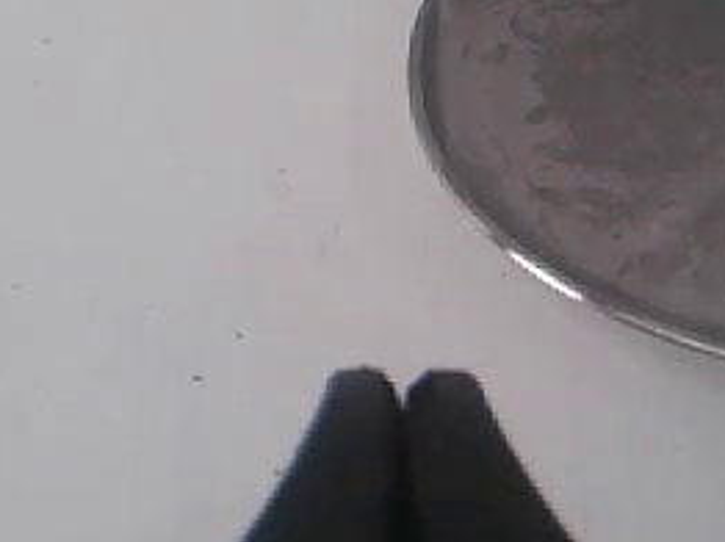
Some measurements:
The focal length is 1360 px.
> Could you tell me how far apart point (352, 78) and point (557, 95) really are (centimeters)? Leave out the unit.
6.7
> Could you estimate how far point (352, 78) is from the camera (centimeters)? Leave out the unit.
41.1
> camera to point (477, 499) longer than camera to point (258, 150)?
No.
> At what distance from the camera does point (524, 20) appear (centimeters)? Leave out the unit.
40.7
> Range to point (557, 95) (centimeters)? Leave out the unit.
38.0
> what depth is point (78, 358) at
Answer in centimeters. Leave out the unit.
34.1
> Compute the depth of point (87, 391) in camera coordinates. Answer in centimeters. Leave out the unit.
33.2
